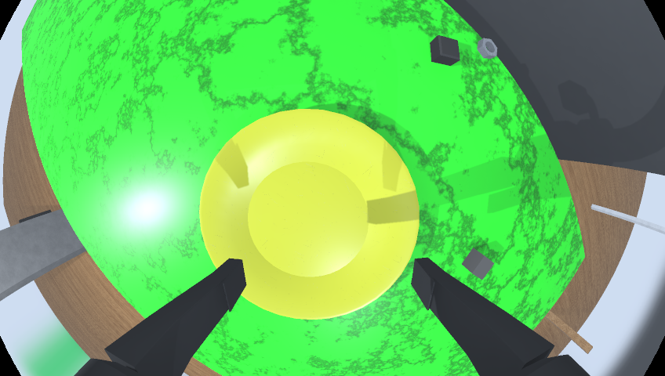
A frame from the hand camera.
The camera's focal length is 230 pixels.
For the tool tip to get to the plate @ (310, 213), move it 0.6 in left, 0.7 in up and 2.6 in forward.
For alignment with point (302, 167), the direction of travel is left.
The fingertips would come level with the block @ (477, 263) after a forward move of 2.2 in.
